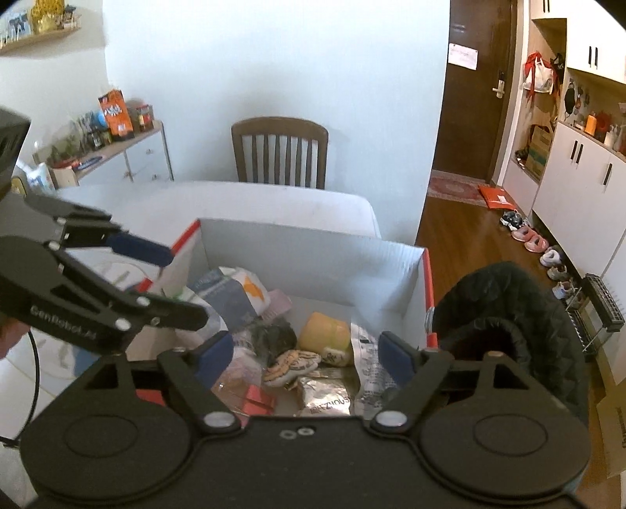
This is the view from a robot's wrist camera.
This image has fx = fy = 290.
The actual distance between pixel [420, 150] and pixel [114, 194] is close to 1178 mm.
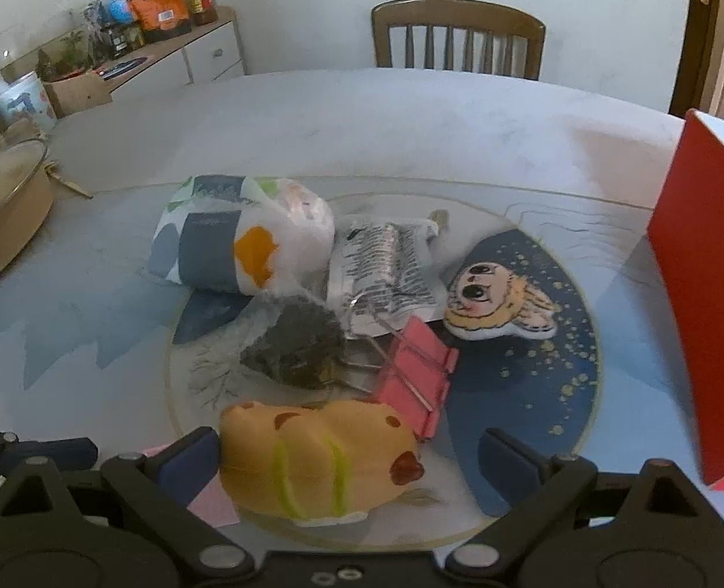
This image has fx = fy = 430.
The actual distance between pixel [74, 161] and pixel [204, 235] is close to 394 mm.
